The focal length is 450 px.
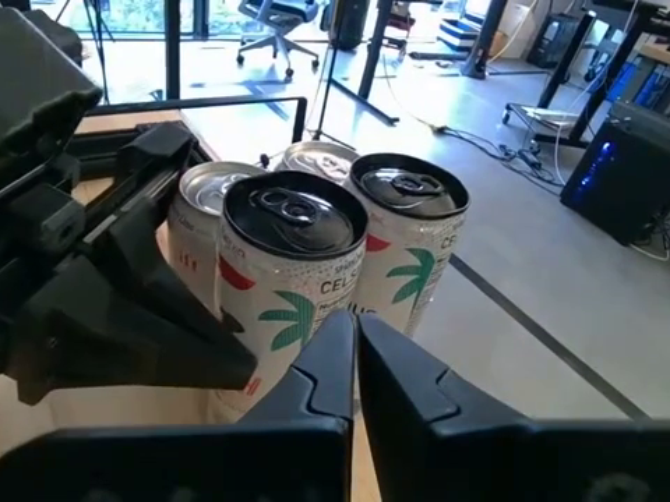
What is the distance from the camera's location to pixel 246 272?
15.5 centimetres

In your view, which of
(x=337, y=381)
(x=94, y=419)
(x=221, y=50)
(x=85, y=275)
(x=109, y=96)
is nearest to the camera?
(x=337, y=381)

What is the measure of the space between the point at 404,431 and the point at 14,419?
0.313 metres

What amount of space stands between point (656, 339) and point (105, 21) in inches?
139.12

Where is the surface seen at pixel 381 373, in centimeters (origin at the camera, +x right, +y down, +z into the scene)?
(0.8, 2.1, 7.8)

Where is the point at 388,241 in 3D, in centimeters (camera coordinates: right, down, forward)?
(2.2, -0.4, 18.9)

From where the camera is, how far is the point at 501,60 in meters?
5.005

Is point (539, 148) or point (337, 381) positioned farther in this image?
point (539, 148)

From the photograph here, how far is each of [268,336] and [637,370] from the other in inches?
74.34

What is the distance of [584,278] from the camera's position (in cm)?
204.5

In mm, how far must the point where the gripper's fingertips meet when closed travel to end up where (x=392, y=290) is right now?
95

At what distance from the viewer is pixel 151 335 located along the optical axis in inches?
6.28

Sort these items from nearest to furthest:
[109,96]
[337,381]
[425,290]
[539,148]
[337,381] → [425,290] → [109,96] → [539,148]

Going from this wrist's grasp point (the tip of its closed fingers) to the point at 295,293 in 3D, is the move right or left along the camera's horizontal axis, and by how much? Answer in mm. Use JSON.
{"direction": "left", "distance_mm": 21}

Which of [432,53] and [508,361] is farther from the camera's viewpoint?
[432,53]

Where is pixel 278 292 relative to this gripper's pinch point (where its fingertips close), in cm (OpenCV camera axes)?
(-2.7, -0.4, 4.6)

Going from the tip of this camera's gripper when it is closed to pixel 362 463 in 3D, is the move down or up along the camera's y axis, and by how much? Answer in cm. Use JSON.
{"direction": "down", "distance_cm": 10.6}

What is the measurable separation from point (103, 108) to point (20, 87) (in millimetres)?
537

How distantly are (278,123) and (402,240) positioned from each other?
8.646ft

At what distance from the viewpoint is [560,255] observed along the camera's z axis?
215.5cm

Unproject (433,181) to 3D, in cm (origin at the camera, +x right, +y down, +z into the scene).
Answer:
(4.5, -3.1, 20.7)

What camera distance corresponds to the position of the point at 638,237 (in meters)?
2.336

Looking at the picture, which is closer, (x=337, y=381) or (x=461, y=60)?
(x=337, y=381)

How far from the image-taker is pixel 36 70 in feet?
0.423

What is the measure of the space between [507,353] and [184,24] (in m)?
3.102

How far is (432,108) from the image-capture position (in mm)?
3445

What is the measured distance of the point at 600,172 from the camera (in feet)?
8.021
